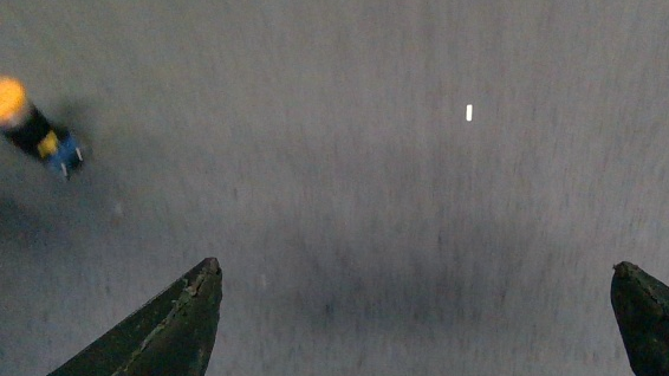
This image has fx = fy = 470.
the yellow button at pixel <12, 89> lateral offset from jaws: 25.6 centimetres left.
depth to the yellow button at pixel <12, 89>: 31.5 centimetres.
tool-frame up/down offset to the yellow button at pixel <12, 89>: 4.1 centimetres down.
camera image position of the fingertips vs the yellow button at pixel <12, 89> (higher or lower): Lower.
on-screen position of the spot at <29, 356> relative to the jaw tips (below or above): Below.
